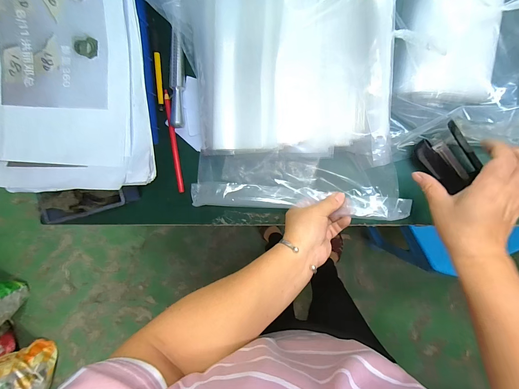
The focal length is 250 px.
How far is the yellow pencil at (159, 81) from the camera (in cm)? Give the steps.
Edge pixels: (156, 51), (161, 110)
Actual size across the view ≈ 9.5 cm
Size in pixels = √((161 − 156)² + (110 − 51)²) = 59 px
Distance from the camera = focal length × actual size / size in pixels = 250 × 9.5 / 59 = 40.3 cm
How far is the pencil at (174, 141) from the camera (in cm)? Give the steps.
Edge pixels: (165, 89), (181, 193)
Actual size across the view ≈ 17.0 cm
Size in pixels = √((181 − 165)² + (193 − 89)²) = 105 px
Distance from the camera = focal length × actual size / size in pixels = 250 × 17.0 / 105 = 40.5 cm
